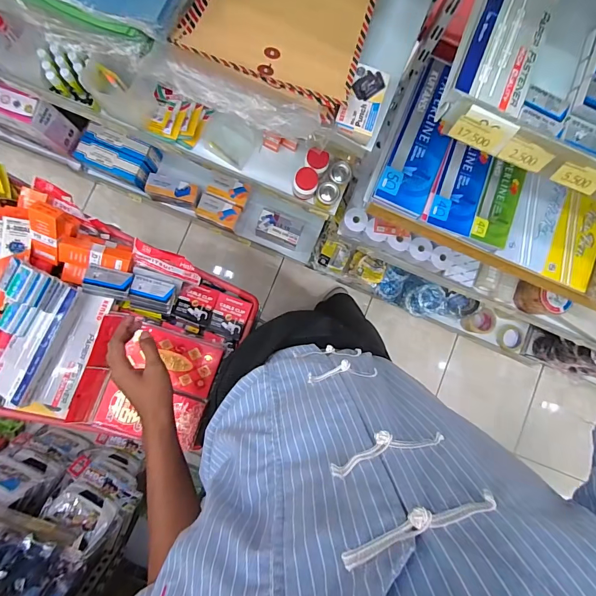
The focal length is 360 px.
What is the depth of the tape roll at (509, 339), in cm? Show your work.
Endpoints: (509, 324), (509, 350)
True span ≈ 10.8 cm
Apparent span = 350 − 324 = 26 px
Distance = focal length × true span / apparent span = 360 × 10.8 / 26 = 149.5 cm
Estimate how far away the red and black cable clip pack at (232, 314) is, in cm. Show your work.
Endpoints: (241, 298), (227, 339)
True span ≈ 8.3 cm
Apparent span = √((241 − 227)² + (339 − 298)²) = 43 px
Distance = focal length × true span / apparent span = 360 × 8.3 / 43 = 69.5 cm
